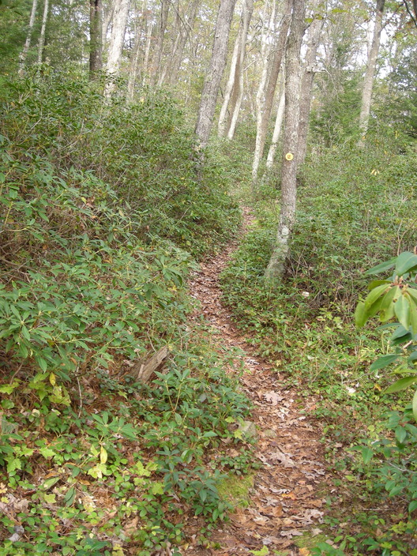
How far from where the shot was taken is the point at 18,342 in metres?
3.00

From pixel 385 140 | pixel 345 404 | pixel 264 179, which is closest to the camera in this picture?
pixel 345 404

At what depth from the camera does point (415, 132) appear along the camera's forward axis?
1642 cm

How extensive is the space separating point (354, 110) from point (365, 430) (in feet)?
63.5

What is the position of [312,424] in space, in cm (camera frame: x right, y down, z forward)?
(122, 172, 514)

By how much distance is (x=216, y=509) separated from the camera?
11.5 feet

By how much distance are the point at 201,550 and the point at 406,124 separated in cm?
1335

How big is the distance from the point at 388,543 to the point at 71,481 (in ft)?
7.54

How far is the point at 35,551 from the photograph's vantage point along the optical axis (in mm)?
2715

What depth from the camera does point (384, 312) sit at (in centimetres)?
161

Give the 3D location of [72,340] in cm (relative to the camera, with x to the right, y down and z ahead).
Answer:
(-102, 47, 327)

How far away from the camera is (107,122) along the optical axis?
714cm

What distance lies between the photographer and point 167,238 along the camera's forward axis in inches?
339

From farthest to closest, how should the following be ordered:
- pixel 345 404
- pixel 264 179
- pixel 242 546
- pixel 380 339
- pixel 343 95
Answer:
pixel 343 95, pixel 264 179, pixel 380 339, pixel 345 404, pixel 242 546

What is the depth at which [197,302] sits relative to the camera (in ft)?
22.9

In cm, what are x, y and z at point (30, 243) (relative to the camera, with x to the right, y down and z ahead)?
(-173, -33, 426)

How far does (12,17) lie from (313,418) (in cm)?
673

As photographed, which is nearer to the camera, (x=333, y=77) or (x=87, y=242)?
(x=87, y=242)

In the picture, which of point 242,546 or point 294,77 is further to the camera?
point 294,77

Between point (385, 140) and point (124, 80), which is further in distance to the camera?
point (385, 140)

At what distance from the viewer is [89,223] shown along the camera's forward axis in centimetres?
536

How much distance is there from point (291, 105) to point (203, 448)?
19.8ft

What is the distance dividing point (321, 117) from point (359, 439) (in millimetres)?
18787
